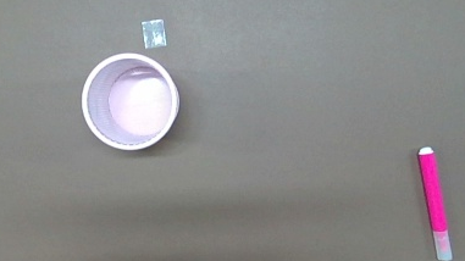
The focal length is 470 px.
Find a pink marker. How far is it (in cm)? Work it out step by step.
Position in the image: (433, 196)
Endpoints: (425, 148), (445, 260)
Size in the image = √((445 - 425)² + (260 - 148)²) = 114 px
True size ≈ 13.2 cm
Depth = focal length · true size / size in the image = 470 · 13.2 / 114 = 54.4 cm
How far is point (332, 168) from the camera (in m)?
0.535
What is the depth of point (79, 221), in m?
0.561
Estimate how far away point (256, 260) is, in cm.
55.5
